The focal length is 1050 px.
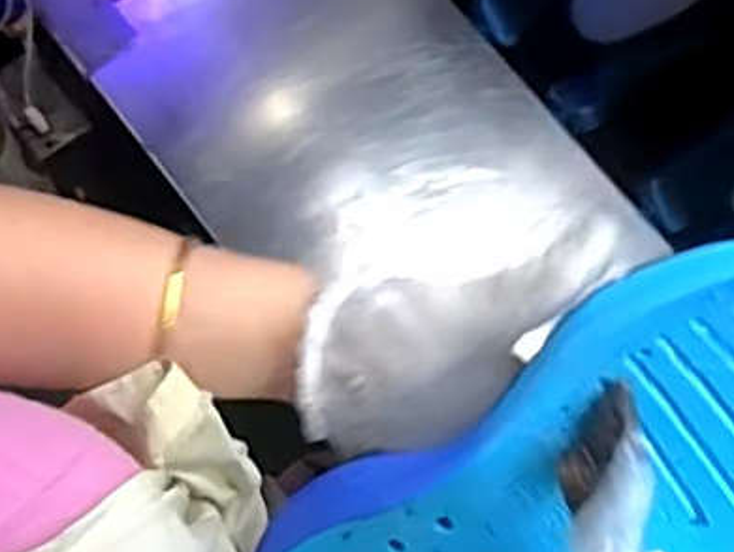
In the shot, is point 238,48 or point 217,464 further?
point 238,48

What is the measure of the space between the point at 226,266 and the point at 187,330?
2.9cm

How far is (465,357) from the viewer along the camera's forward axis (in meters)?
0.35

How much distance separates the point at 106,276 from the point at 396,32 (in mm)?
431

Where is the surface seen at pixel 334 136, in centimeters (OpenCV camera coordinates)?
(-2.3, -9.7, 74.0)

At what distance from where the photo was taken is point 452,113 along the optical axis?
737 millimetres

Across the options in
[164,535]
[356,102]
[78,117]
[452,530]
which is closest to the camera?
[164,535]

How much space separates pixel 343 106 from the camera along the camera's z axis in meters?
0.75

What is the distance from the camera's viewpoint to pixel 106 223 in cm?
40.8

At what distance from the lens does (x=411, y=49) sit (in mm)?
761

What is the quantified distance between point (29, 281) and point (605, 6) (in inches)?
22.21

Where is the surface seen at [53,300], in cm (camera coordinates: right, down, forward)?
(-11.3, 0.9, 38.4)

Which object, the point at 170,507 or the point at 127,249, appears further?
the point at 127,249

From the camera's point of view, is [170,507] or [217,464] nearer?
[170,507]

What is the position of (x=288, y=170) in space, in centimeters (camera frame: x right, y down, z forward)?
(-5.4, -7.3, 73.3)

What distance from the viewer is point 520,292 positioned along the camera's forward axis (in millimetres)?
329

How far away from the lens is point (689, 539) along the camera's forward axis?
1.130ft

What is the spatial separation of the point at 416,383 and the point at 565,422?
0.06 metres

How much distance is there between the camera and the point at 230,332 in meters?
0.40

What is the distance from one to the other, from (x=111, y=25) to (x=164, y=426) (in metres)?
0.51

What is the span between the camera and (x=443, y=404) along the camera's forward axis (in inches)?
14.53

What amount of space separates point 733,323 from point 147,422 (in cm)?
18.5

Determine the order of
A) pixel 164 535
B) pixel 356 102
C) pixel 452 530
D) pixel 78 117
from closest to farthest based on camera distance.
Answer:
pixel 164 535
pixel 452 530
pixel 356 102
pixel 78 117
